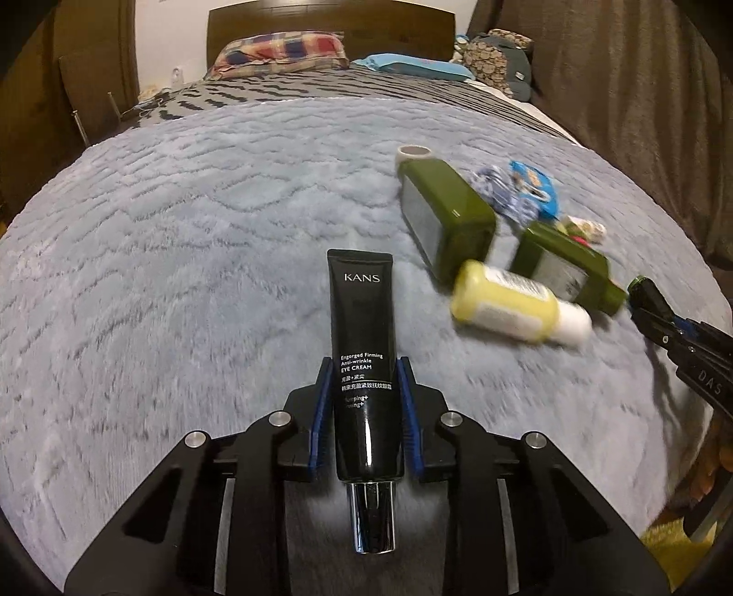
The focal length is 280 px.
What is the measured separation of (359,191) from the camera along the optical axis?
0.721 feet

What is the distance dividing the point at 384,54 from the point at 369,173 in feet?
4.353

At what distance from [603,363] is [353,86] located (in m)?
0.845

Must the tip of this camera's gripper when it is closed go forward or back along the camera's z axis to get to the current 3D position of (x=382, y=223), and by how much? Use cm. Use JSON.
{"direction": "forward", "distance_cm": 6.2}

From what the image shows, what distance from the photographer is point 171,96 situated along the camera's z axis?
942 mm

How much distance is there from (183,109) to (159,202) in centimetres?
69.1

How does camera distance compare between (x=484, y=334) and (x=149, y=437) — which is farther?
(x=484, y=334)

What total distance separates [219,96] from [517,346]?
1030 millimetres

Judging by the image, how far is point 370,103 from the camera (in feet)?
1.447

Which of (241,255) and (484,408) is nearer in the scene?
(484,408)

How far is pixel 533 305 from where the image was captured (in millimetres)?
121

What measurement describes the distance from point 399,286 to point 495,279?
53 millimetres

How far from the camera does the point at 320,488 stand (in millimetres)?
87

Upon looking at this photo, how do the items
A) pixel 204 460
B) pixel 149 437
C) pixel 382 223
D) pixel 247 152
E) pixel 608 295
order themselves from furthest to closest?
1. pixel 247 152
2. pixel 382 223
3. pixel 608 295
4. pixel 149 437
5. pixel 204 460

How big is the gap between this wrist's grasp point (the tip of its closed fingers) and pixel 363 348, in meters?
0.026

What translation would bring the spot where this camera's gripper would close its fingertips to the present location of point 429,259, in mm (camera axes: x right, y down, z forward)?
(37, -55, 31)

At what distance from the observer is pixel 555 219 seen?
20.4 centimetres

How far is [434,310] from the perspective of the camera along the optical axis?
14.8 centimetres

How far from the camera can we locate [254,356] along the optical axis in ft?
0.394

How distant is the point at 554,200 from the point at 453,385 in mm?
217

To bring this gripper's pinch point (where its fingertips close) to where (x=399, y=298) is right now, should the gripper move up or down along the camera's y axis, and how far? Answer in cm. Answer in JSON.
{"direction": "up", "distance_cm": 3.3}

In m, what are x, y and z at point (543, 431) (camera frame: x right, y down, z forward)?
(0.083, 0.064, 0.102)

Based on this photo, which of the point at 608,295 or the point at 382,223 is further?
the point at 382,223

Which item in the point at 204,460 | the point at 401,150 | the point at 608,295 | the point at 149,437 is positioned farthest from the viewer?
the point at 401,150

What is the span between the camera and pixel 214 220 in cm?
18.2

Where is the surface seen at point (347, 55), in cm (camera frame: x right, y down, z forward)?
(-11.1, -137.8, 118.3)

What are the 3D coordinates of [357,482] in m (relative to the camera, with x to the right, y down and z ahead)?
(-0.003, 0.066, 0.083)
